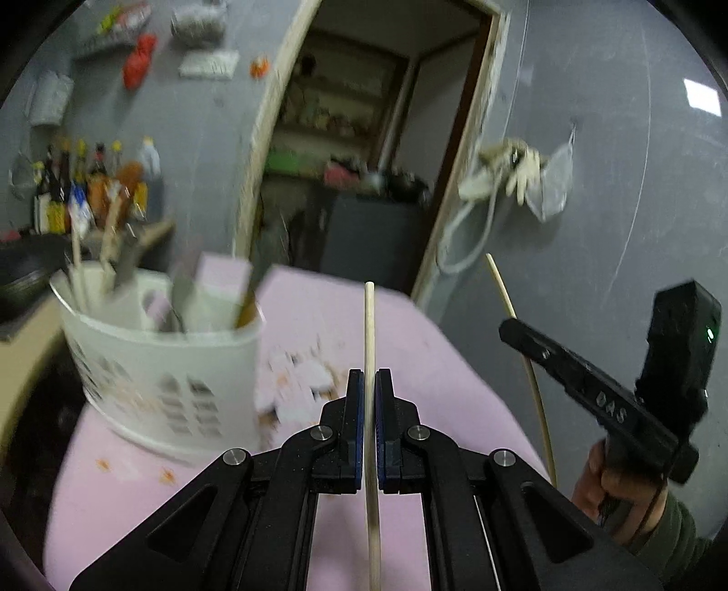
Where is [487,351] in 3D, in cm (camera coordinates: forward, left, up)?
(92.8, -43.7, -16.2)

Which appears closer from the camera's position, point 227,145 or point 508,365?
point 227,145

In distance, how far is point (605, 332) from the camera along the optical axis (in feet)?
1.714

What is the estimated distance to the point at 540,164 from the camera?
27.02 inches

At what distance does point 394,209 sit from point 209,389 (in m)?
1.302

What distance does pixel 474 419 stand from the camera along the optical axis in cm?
30.7

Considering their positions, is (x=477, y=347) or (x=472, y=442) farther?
(x=477, y=347)

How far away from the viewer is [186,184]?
0.650 m

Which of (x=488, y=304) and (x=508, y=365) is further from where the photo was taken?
(x=488, y=304)

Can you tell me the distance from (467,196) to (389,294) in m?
0.529

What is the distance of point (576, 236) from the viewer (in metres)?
0.614

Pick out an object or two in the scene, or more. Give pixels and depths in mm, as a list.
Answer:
- white perforated utensil holder (169, 364): 125 mm
- pink floral tablecloth (432, 364): 395 mm
- doorway (364, 182): 1485 mm
- pale wooden chopstick (370, 328): 141 mm

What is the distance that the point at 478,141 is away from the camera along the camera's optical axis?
34.07 inches

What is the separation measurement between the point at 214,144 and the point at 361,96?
165.7cm

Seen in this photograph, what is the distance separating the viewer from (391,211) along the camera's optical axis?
131.2 cm

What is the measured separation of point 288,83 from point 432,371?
2156 millimetres

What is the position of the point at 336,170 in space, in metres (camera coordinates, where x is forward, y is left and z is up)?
(1.777, 0.204, 0.951)

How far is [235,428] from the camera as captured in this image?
16.9 centimetres
